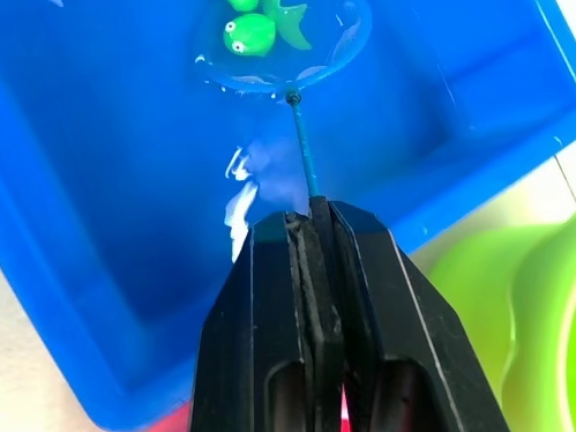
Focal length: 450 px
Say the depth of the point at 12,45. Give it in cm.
Approx. 16 centimeters.

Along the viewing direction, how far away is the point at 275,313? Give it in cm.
Approx. 6 centimeters.

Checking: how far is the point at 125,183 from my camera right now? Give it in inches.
Approx. 7 inches.

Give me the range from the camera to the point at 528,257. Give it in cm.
Approx. 16 centimeters.

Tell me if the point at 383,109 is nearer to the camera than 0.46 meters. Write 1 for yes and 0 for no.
1

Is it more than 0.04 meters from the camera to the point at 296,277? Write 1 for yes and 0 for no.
1

